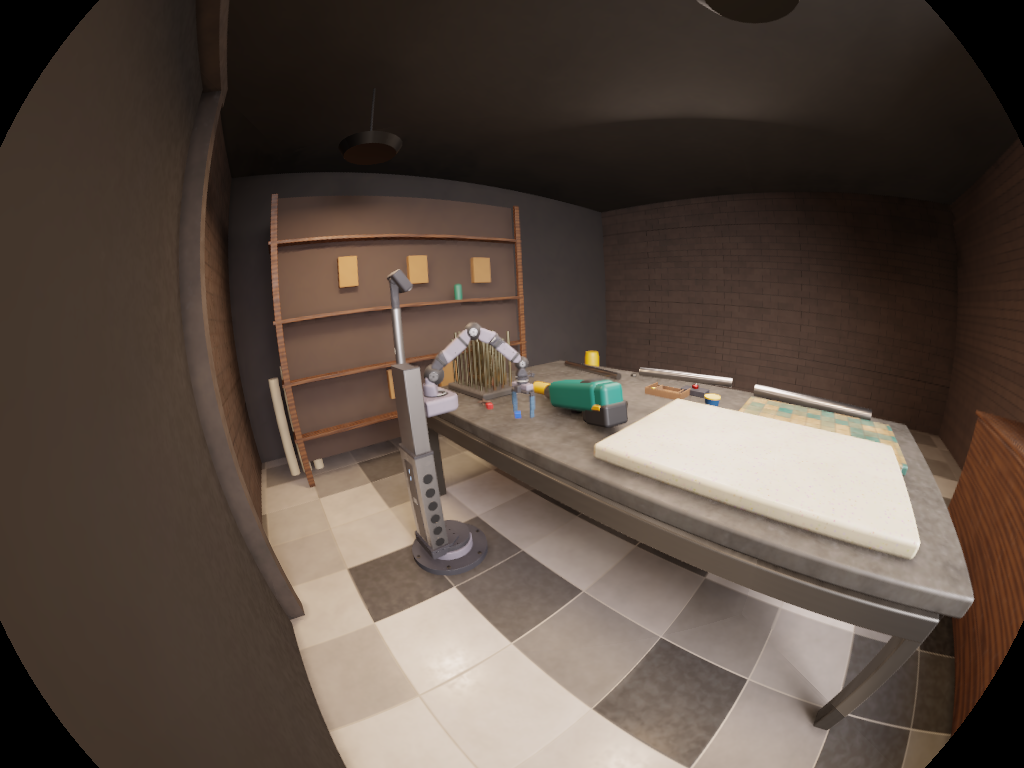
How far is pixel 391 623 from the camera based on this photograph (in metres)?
1.35

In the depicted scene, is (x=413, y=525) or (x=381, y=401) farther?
(x=381, y=401)

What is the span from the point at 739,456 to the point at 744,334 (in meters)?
4.51

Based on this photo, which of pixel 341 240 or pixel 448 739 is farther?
pixel 341 240

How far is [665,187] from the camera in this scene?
13.668ft

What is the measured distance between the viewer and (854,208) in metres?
2.49

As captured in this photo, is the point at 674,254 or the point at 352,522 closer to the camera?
the point at 352,522

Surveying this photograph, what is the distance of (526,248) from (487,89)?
308.9 cm

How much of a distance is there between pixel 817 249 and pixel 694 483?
487.6 cm

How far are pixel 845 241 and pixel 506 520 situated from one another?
552.4cm

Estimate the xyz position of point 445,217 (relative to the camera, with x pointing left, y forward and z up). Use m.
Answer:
(0.692, 3.204, 1.733)

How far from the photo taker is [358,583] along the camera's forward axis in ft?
5.27

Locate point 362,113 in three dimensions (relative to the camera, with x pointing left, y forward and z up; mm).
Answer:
(1226, 1973, 2217)

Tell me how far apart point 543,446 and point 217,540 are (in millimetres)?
1351

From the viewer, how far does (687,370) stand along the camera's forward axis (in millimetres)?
5352

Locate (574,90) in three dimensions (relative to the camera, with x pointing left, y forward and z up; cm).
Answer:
(-48.9, 193.1, 229.6)

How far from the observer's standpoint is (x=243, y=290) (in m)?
2.68

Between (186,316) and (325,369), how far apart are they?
1910mm

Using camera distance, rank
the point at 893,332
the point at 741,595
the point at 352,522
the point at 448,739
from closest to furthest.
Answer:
1. the point at 448,739
2. the point at 741,595
3. the point at 352,522
4. the point at 893,332

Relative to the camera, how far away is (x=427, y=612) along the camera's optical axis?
1.45 meters

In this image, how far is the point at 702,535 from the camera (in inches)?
33.59

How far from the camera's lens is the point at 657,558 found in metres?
1.72

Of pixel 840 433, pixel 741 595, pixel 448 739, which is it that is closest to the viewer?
pixel 448 739
